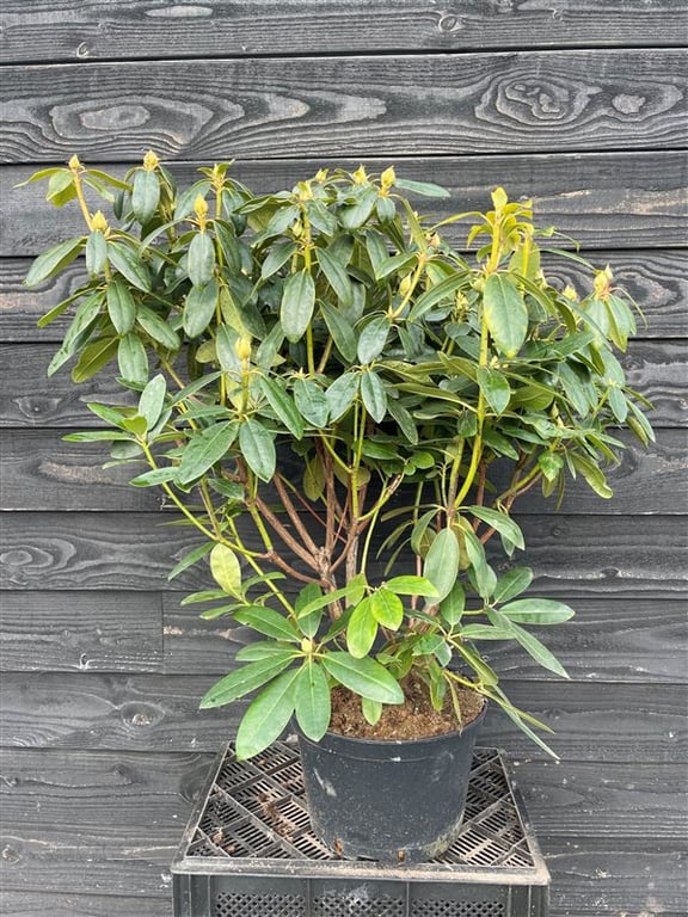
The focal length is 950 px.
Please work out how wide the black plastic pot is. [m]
0.27
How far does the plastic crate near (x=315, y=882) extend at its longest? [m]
0.60
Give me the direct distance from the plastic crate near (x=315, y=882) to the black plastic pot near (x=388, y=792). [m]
0.19
